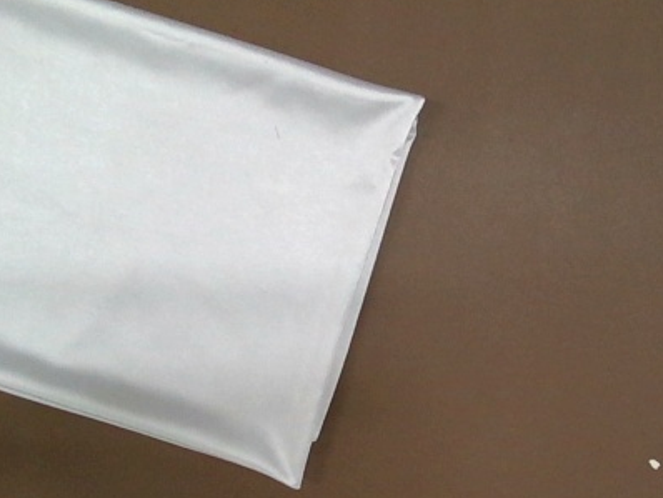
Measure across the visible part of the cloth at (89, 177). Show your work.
Physical span ~ 34.6 cm
Edge pixels: (22, 395), (141, 12)
Span in the image = sqrt((141 - 22)**2 + (395 - 12)**2) = 401 px
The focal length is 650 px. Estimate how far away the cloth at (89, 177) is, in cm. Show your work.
Depth = focal length * physical span / span in the image = 650 * 34.6 / 401 = 56.1 cm
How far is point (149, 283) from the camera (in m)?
0.557
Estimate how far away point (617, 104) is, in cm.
54.3
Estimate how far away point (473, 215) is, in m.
0.552
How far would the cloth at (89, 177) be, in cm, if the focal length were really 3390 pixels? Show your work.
Depth = focal length * physical span / span in the image = 3390 * 34.6 / 401 = 292.5 cm
